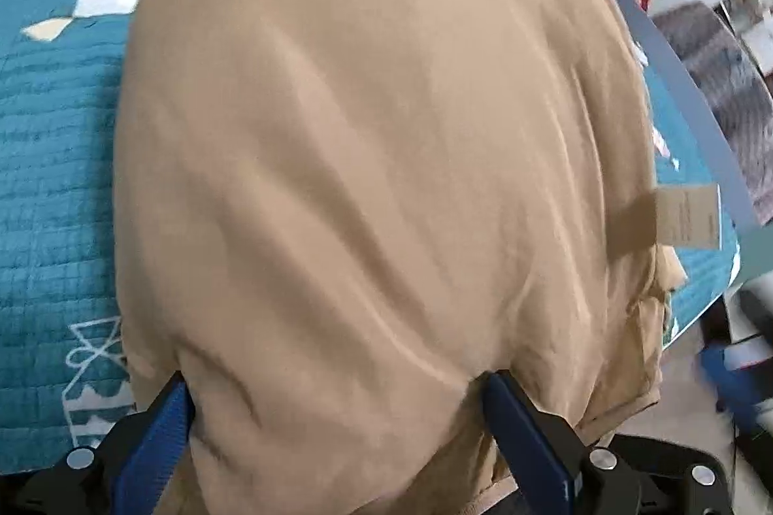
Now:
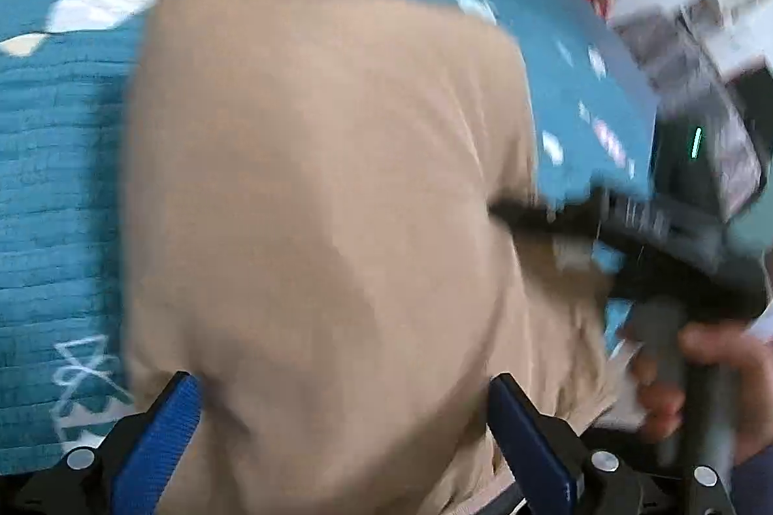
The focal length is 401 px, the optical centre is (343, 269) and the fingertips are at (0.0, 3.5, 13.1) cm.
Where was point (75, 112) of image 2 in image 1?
[99, 91]
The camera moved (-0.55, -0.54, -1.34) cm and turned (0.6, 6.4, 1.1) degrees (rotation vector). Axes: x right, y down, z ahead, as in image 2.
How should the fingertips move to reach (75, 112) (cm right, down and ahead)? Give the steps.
Match in image 1: (99, 91)
Lens distortion: too large to triangulate
Depth: about 17.4 cm
Right of the camera: about -15.0 cm
Down from the camera: about -8.8 cm
Offset = (right, down, depth) - fingertips = (-15.0, -8.8, 17.4) - (0.0, 3.5, 13.1) = (-15.0, -12.3, 4.3) cm
Is that point where the fingertips would close? no
